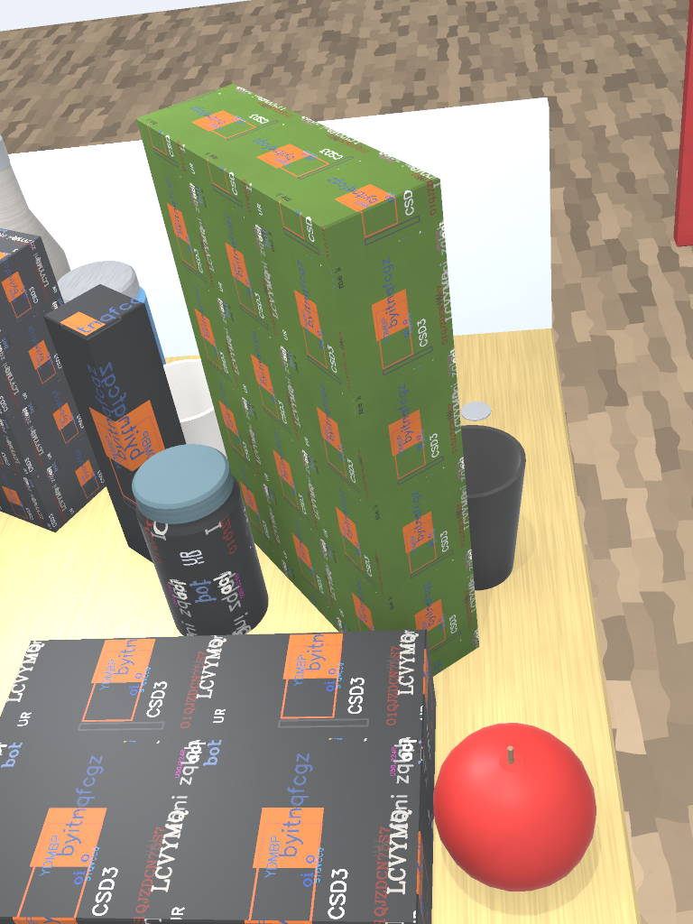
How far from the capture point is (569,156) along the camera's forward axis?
3.01m

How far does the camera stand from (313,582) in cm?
63.5

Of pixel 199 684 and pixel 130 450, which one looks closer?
pixel 199 684

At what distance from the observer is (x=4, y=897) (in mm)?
462

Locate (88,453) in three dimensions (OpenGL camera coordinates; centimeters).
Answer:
(-18.5, 0.6, -75.4)

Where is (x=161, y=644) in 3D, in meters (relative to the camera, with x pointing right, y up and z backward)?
(-0.099, -0.098, -0.565)

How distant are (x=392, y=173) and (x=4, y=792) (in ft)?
1.12

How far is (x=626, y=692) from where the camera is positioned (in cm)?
156.6

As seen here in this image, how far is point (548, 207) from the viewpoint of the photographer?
0.95 m

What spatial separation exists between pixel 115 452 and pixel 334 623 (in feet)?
0.56

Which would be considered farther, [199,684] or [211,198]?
[199,684]

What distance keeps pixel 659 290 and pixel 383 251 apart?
2.12 m

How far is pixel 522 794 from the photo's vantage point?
461 millimetres

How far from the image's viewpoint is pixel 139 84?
4.01 m

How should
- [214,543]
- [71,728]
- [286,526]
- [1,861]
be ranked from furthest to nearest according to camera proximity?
1. [286,526]
2. [214,543]
3. [71,728]
4. [1,861]

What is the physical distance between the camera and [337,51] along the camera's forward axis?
3.99 metres

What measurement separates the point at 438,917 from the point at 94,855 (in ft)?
0.53
